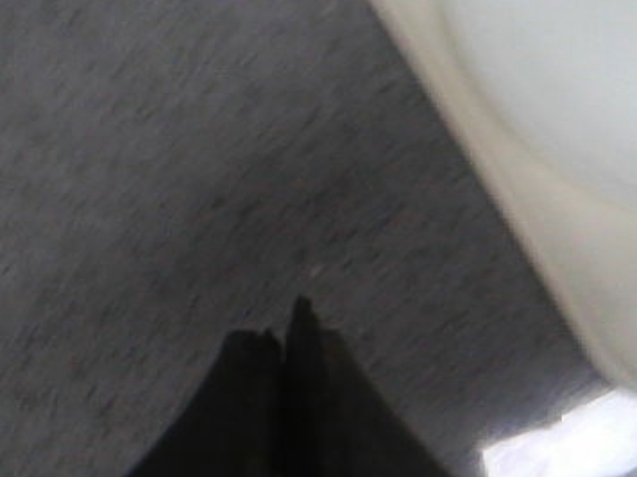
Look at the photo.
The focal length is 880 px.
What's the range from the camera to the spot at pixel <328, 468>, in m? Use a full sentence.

The spot at pixel <328, 468> is at a depth of 0.087 m.

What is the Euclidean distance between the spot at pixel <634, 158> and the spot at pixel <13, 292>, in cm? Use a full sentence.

The actual distance between the spot at pixel <634, 158> and the spot at pixel <13, 292> is close to 21.8 cm.

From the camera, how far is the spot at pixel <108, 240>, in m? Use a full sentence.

The estimated depth of the spot at pixel <108, 240> from the camera is 0.313 m.

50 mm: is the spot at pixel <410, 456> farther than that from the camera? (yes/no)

Yes

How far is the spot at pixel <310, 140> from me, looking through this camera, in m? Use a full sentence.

The estimated depth of the spot at pixel <310, 140> from the camera is 0.308 m.

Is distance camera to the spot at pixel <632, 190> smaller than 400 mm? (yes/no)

Yes

